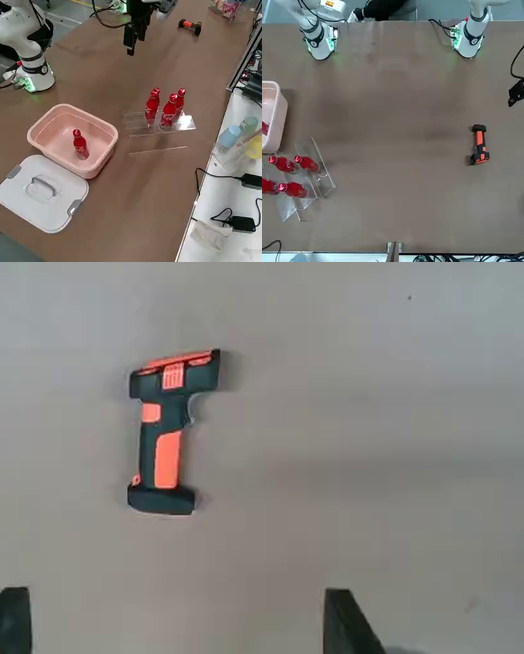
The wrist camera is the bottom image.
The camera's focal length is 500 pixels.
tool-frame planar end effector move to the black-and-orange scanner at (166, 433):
1.7 inches to the left / 0.1 inches up
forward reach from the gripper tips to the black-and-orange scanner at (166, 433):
15.6 inches
